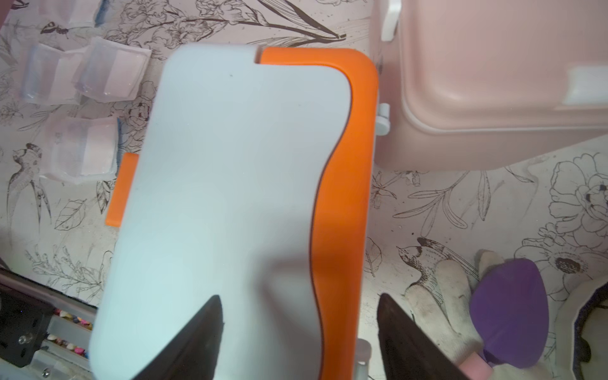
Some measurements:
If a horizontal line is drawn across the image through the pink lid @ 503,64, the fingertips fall below it.
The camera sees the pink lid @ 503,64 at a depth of 12.3 cm.
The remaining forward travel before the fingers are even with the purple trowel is 8.1 cm.
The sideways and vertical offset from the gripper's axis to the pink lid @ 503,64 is 11.7 cm right and 9.2 cm up.
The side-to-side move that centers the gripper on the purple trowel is 21.2 cm right.
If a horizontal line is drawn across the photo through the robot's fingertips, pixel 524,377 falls below it.
